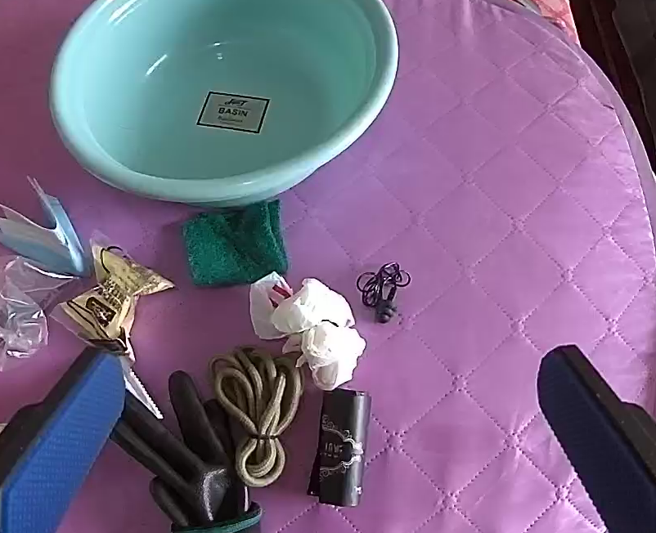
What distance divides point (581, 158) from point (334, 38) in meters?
0.25

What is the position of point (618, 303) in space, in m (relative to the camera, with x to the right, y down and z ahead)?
(0.236, 0.036, 0.361)

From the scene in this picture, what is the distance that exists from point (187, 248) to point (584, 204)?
1.089ft

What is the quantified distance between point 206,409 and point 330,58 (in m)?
0.31

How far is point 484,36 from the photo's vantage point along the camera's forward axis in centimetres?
47.0

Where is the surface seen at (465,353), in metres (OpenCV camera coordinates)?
(0.099, 0.064, 0.352)

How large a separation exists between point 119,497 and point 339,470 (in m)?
0.16

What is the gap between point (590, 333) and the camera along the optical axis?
35.3cm

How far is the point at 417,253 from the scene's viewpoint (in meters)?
0.38

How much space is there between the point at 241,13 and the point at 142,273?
26.7 cm

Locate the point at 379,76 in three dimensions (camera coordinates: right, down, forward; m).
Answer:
(0.036, -0.133, 0.335)

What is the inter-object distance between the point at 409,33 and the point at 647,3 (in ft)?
2.69

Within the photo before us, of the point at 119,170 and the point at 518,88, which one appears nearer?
the point at 119,170

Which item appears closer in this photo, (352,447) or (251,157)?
(352,447)

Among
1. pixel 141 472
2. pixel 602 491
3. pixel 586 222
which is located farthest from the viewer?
pixel 586 222

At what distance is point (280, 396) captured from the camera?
0.32 metres

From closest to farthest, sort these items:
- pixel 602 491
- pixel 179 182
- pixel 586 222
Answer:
pixel 602 491 → pixel 179 182 → pixel 586 222

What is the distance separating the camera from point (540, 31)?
1.551ft

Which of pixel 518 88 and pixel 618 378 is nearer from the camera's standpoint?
pixel 618 378

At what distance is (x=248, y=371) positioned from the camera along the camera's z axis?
33.3cm

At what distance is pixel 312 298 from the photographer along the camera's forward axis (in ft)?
1.06

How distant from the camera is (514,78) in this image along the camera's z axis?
17.61 inches

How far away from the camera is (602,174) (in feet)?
1.32
